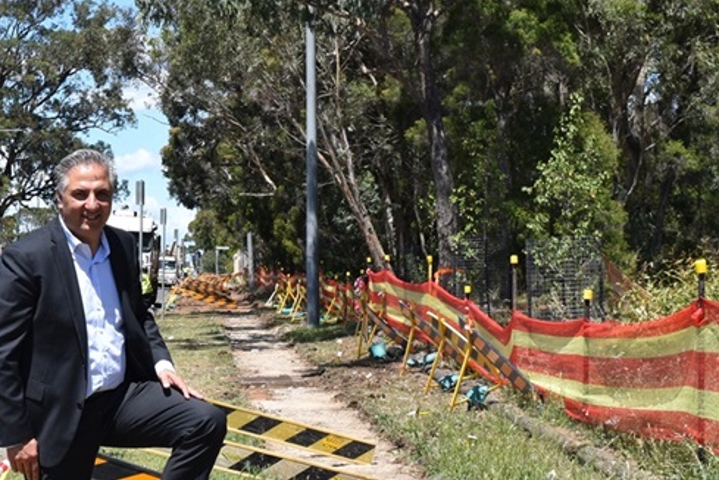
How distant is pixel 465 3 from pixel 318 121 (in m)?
10.8

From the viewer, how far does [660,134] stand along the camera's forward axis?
130 ft

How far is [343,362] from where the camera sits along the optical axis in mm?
26668

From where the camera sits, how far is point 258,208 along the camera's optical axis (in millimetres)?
59447

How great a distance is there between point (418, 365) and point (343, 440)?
11.7m

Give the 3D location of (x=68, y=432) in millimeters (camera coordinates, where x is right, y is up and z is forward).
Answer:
(-1030, -678, 5757)

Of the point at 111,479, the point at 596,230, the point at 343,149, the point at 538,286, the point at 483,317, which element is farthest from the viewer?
the point at 343,149

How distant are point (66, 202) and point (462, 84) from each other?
95.2ft

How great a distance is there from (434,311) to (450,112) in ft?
44.4

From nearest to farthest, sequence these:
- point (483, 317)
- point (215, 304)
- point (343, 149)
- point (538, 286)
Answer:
point (483, 317) < point (538, 286) < point (343, 149) < point (215, 304)

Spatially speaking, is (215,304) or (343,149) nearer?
(343,149)

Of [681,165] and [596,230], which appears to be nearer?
[596,230]

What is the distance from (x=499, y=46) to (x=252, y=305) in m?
32.5

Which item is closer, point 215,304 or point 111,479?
point 111,479

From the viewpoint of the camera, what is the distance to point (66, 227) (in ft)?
19.5

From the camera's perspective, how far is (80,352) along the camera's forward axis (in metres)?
5.82

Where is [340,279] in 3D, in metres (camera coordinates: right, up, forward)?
(-0.56, -1.13, 47.88)

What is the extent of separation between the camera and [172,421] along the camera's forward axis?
597 centimetres

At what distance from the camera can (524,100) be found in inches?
1342

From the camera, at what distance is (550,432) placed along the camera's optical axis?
14.1 metres

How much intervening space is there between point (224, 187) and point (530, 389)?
1581 inches

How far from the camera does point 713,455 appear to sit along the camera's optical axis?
10533 millimetres

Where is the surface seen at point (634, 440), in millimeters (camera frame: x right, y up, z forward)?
(2072, -1524, 12664)
